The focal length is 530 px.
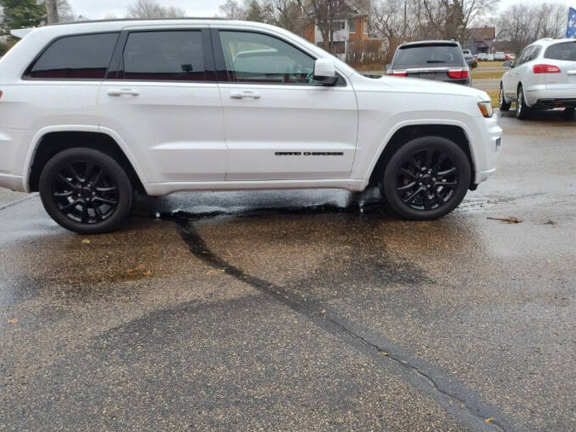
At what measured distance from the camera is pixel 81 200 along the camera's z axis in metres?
5.03

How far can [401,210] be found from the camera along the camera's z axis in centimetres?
534

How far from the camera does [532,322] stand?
3310 mm

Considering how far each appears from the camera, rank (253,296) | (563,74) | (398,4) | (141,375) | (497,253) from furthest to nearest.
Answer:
(398,4) > (563,74) > (497,253) > (253,296) > (141,375)

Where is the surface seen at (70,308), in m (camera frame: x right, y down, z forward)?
(-1.49, 0.64, 3.61)

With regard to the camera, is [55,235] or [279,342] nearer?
[279,342]

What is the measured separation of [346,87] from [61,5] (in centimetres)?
6440

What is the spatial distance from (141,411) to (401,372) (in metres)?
1.33

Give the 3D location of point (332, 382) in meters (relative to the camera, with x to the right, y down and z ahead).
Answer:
(0.23, 0.85, 2.71)

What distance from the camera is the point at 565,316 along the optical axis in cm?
338

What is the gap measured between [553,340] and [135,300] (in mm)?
2694

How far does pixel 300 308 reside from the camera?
3527 mm

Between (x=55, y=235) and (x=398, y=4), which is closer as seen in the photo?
(x=55, y=235)

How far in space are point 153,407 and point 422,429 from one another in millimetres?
1267

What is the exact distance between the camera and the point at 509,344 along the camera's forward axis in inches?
120

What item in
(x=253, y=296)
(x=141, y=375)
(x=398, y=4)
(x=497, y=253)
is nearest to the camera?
(x=141, y=375)

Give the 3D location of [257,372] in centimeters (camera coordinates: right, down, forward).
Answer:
(-16, 84, 281)

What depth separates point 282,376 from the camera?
9.10 ft

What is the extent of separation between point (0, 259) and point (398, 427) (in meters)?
3.74

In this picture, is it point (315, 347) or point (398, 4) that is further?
point (398, 4)

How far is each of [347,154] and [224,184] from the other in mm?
1213

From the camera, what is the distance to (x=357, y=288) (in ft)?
12.6

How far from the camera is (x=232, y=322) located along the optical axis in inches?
132
